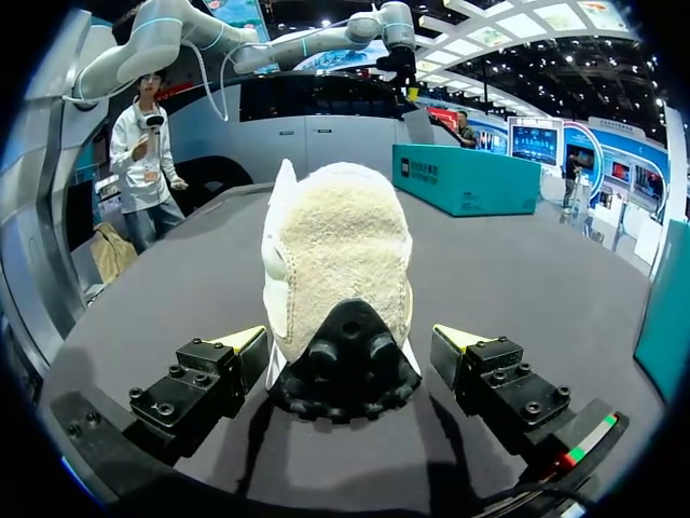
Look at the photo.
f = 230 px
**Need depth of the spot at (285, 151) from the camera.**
2.271 metres

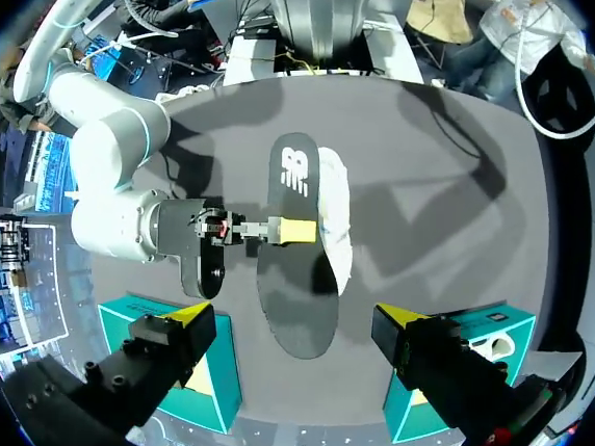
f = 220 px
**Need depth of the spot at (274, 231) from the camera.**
0.218 metres

